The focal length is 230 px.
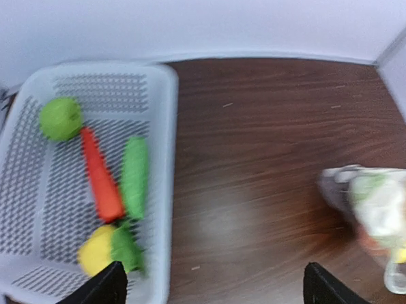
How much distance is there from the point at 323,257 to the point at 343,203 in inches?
4.11

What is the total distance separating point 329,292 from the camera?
2.48 inches

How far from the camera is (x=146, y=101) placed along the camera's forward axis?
37.7cm

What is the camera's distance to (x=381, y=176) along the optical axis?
25.7 centimetres

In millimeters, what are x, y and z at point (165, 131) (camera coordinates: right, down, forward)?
(-48, -26, 292)

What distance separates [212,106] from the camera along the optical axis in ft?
1.409

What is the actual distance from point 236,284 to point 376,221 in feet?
0.752

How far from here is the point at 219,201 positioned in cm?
36.2

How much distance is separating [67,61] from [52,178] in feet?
0.884

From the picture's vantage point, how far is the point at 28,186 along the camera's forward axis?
29.2cm

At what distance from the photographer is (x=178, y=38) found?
461 millimetres

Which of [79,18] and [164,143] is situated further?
[79,18]

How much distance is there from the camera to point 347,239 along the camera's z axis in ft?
1.162

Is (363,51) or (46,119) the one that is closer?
(46,119)

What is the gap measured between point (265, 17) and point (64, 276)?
609 mm

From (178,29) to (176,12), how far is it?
0.042m

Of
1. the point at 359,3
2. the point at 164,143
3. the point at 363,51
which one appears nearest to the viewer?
the point at 164,143

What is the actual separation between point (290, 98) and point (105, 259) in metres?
0.449

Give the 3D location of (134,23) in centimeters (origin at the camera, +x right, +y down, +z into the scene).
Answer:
(-13.9, -25.9, 40.1)

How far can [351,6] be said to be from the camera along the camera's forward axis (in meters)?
0.414

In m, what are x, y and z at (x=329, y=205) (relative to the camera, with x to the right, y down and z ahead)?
(0.237, 0.099, 0.377)

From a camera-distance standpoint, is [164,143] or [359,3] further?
[359,3]

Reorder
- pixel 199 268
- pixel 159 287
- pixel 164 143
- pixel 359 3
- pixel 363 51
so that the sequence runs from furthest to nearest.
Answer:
pixel 363 51, pixel 359 3, pixel 199 268, pixel 164 143, pixel 159 287
